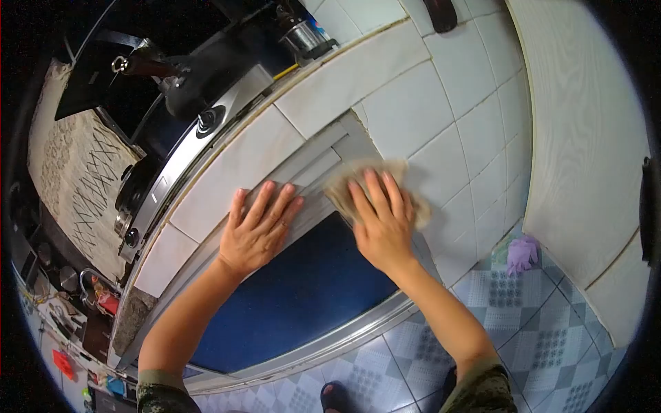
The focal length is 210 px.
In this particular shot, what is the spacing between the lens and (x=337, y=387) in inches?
24.11

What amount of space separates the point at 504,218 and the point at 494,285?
0.786ft

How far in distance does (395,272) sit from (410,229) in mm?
72

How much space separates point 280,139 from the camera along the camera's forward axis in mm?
244

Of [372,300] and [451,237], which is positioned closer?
[451,237]

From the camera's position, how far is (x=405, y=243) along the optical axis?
32.0 cm

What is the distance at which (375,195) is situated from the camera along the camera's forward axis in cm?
30.6

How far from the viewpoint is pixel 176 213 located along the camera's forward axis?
0.802ft

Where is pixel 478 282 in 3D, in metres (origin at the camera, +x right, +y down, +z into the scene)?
(0.520, 0.251, 0.602)

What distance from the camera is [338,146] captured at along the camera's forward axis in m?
0.280

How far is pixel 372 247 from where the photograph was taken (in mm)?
322

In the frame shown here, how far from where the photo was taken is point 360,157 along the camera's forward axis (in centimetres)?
29.5

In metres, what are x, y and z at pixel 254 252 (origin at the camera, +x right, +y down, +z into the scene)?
(-0.116, 0.058, 0.292)

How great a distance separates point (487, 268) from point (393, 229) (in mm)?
584

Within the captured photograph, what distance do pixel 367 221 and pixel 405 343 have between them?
0.587 meters

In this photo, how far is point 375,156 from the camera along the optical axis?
11.59 inches

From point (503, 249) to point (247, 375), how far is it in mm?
1244

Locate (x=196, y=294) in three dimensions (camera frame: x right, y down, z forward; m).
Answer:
(-0.189, 0.113, 0.231)

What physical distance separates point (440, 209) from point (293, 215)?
29.4 centimetres
